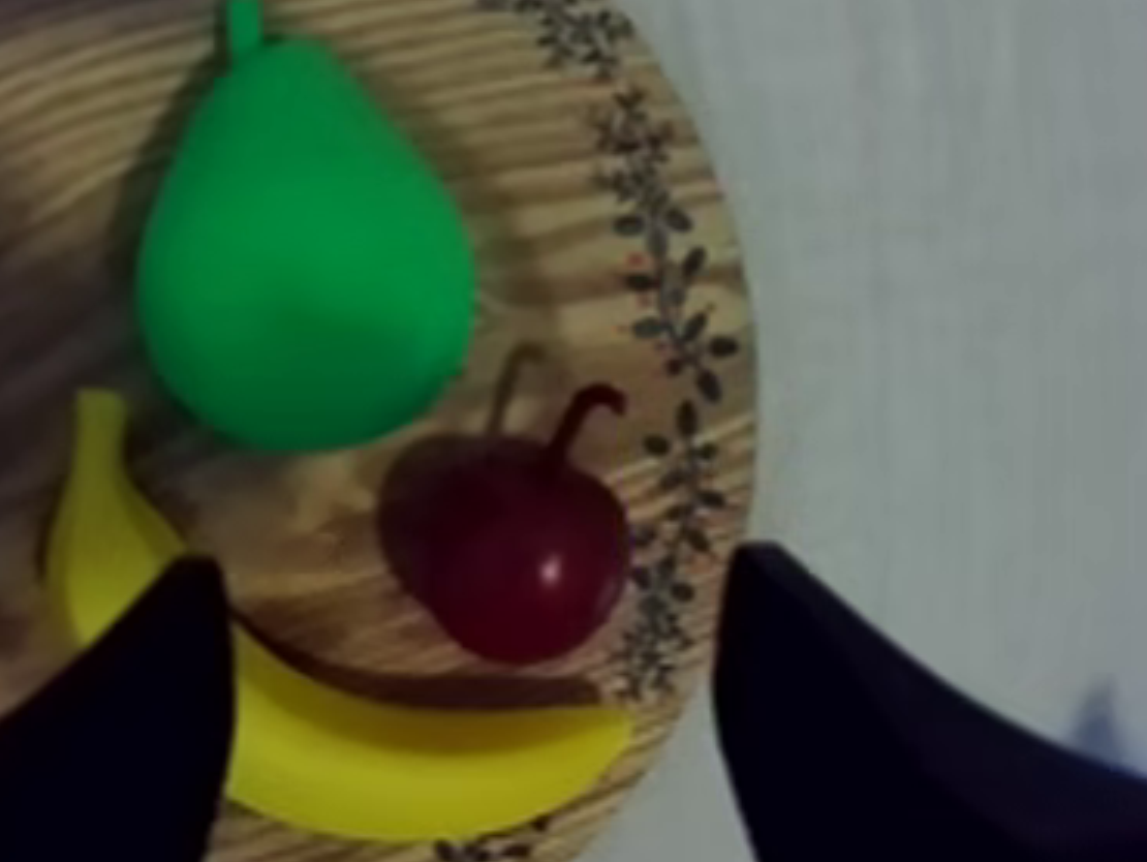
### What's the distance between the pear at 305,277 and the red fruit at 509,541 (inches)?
3

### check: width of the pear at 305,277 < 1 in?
No

